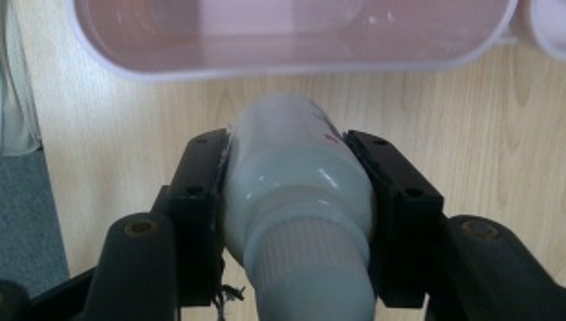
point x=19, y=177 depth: 32.3 in.
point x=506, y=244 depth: 2.8 in.
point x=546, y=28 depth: 6.9 in.
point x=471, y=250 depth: 2.7 in.
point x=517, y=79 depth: 12.0 in.
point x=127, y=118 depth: 10.3 in.
